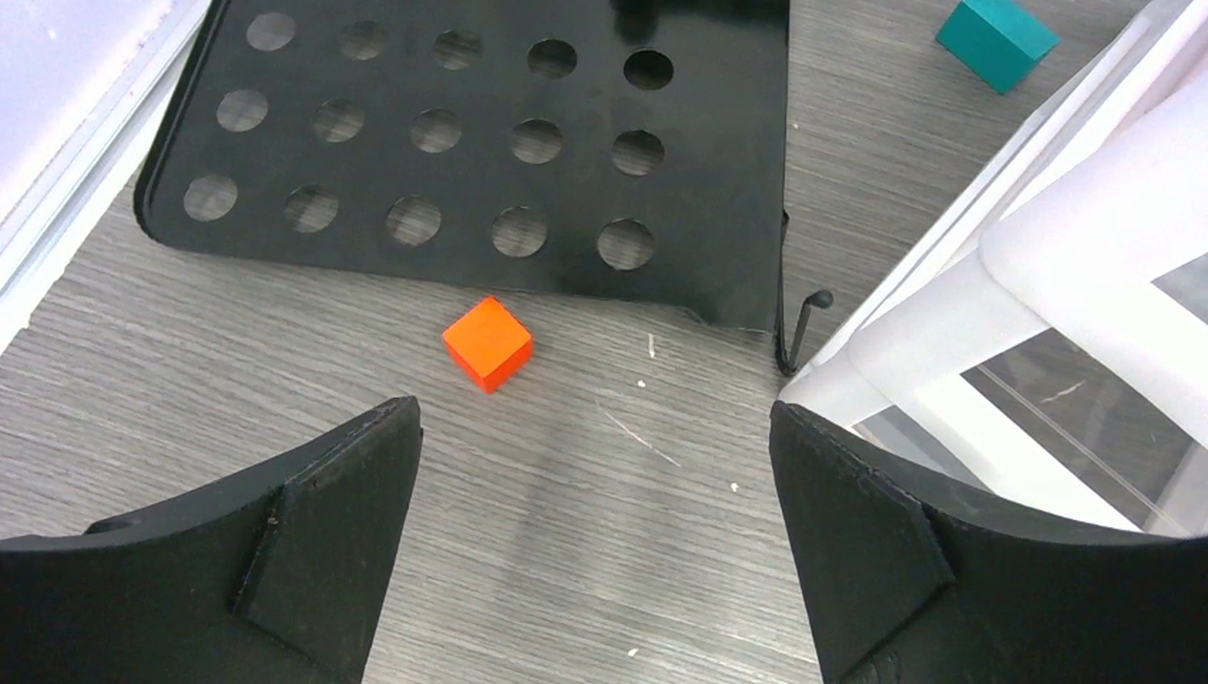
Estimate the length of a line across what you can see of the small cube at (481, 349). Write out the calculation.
Real size ≈ 2.7 cm
Edges: (462, 369), (513, 318)
Size in pixels = √((513 − 462)² + (369 − 318)²) = 72 px
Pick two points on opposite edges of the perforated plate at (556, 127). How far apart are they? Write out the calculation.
Real size ≈ 28.1 cm
Edges: (157, 138), (782, 165)
Size in pixels = √((782 − 157)² + (165 − 138)²) = 626 px
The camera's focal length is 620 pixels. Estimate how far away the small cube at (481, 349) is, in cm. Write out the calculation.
Depth = focal length × real size / size in pixels = 620 × 2.7 / 72 = 23.2 cm
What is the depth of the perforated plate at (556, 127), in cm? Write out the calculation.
Depth = focal length × real size / size in pixels = 620 × 28.1 / 626 = 27.8 cm
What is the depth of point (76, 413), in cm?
23.4
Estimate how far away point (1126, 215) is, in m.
0.104
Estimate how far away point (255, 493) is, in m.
0.087
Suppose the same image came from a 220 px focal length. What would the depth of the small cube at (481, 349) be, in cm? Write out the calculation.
Depth = focal length × real size / size in pixels = 220 × 2.7 / 72 = 8.2 cm
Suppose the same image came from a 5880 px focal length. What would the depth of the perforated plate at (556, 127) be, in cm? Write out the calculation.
Depth = focal length × real size / size in pixels = 5880 × 28.1 / 626 = 263.9 cm
